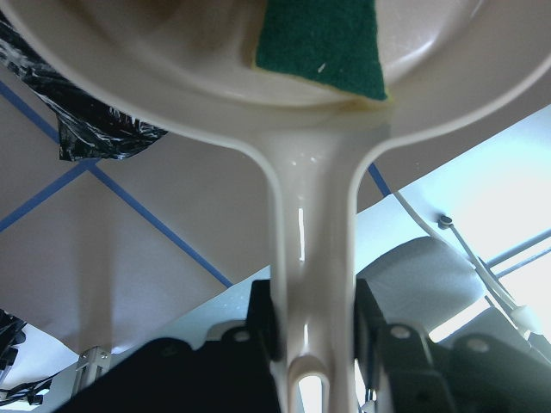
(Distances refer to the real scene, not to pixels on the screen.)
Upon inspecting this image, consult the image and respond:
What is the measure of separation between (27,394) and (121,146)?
661 mm

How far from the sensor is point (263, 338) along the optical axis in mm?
114

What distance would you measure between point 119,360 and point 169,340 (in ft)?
1.820

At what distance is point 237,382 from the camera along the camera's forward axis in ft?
0.275

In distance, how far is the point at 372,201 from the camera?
1.628 ft

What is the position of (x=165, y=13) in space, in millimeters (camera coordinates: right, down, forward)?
(-50, -82, 171)

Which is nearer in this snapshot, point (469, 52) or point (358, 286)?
point (358, 286)

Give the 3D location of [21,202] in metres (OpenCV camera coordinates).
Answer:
(-0.274, -0.003, 0.421)

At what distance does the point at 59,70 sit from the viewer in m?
0.129

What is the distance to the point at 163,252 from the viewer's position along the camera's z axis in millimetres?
490

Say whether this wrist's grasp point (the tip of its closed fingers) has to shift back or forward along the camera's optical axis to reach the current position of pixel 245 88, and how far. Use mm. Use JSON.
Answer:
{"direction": "forward", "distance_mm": 25}

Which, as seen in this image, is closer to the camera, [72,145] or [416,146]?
[72,145]

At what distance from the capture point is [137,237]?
18.55 inches

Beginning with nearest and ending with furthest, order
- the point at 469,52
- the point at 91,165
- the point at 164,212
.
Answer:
1. the point at 469,52
2. the point at 91,165
3. the point at 164,212

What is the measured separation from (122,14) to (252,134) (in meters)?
0.078

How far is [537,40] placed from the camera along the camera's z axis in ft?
0.492

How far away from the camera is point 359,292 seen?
143mm

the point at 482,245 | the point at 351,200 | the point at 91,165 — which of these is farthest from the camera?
the point at 482,245

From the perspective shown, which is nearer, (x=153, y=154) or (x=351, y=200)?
(x=351, y=200)

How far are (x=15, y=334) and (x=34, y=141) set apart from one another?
379mm

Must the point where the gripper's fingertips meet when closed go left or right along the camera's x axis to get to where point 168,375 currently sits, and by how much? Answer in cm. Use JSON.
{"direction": "left", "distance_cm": 3.9}

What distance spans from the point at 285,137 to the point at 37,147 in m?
0.340

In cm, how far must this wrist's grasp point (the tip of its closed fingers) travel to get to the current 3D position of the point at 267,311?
3.3

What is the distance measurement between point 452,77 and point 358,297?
10.6 centimetres

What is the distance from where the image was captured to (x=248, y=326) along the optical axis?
0.117 metres

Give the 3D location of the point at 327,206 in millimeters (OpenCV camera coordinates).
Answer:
(16, 0, 142)

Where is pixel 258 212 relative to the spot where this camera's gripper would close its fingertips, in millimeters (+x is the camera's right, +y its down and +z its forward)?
(-40, -31, 318)
